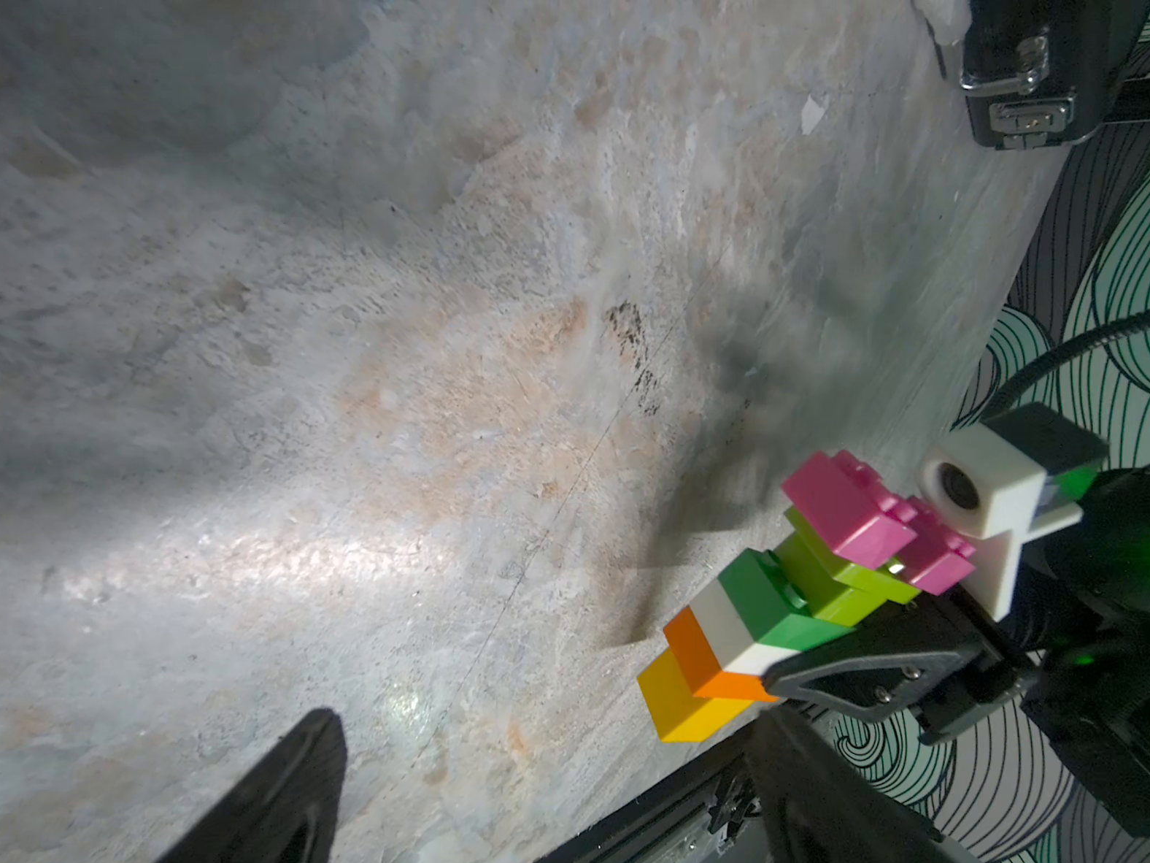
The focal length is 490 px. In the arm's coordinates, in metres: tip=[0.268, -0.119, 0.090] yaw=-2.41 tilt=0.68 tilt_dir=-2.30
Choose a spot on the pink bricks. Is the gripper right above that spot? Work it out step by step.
Pink bricks: at (843, 507)
Going straight down, the gripper lands at: (384, 533)
Offset right in the image ≈ 0.149 m
Offset up in the image ≈ -0.010 m (as if seen from straight overhead; perspective puts the point's pixel above the landing spot)
Image right, in the arm's axes = (cos(yaw), sin(yaw)) = (cos(-2.41), sin(-2.41)) = (-0.744, -0.668)
Image up, in the arm's axes = (-sin(yaw), cos(yaw)) = (0.668, -0.744)
Move = offset right × image right + offset up × image up = 0.149 × (-0.744, -0.668) + (-0.010) × (0.668, -0.744) = (-0.118, -0.092) m
Target = tip + move = (0.268, -0.119) + (-0.118, -0.092) = (0.150, -0.211) m
Distance to move = √((-0.118)² + (-0.092)²) = 0.150 m
Lined up (within 0.02 m)? 0.150 ≥ 0.02, so no
